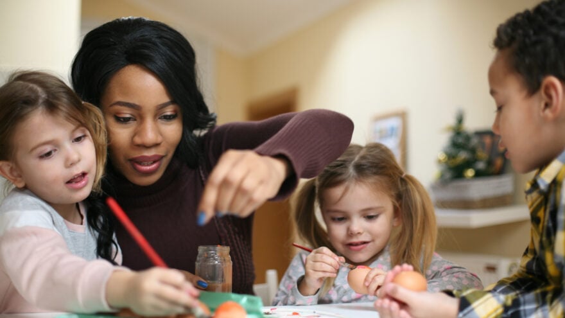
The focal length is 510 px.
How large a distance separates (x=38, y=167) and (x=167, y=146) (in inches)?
11.7

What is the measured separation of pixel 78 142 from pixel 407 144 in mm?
2189

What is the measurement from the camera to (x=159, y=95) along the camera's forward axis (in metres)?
1.03

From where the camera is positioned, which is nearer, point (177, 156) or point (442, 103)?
point (177, 156)

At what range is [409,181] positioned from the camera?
1.30 meters

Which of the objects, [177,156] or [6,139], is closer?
[6,139]

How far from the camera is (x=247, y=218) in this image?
1282 millimetres

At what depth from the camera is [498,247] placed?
2318 mm

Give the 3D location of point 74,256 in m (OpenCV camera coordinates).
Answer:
(-0.28, 0.13, 0.69)

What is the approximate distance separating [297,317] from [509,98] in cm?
46

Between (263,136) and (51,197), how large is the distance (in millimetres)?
467

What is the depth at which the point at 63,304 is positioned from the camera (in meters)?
0.66

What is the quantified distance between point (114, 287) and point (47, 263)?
0.13m

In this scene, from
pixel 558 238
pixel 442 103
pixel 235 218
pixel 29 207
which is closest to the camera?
pixel 558 238

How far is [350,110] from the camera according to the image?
3289 millimetres

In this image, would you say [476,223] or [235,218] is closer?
[235,218]

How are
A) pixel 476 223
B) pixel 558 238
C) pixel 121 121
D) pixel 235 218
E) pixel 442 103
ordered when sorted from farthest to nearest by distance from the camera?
pixel 442 103 > pixel 476 223 > pixel 235 218 > pixel 121 121 > pixel 558 238

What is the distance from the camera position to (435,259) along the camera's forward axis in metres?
1.20

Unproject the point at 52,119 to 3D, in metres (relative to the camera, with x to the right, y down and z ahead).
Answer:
(-0.38, -0.07, 0.84)

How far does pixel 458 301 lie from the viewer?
697mm

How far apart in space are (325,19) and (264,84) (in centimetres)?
91

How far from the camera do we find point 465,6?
2.47 metres

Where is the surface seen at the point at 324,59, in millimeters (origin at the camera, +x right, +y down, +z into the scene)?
(298, -705, 3584)
